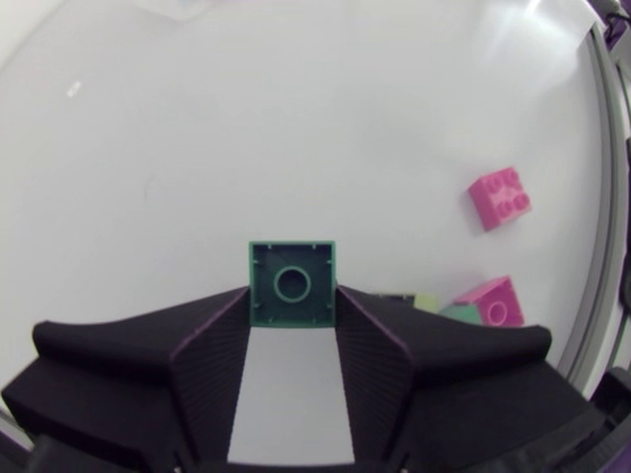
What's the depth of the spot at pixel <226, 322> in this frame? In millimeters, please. 73
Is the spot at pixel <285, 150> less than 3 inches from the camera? No.
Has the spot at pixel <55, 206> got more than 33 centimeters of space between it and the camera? No.
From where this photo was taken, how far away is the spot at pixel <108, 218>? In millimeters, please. 175
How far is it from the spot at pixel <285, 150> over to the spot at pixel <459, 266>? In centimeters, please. 13.0
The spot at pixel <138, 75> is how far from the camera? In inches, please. 8.1
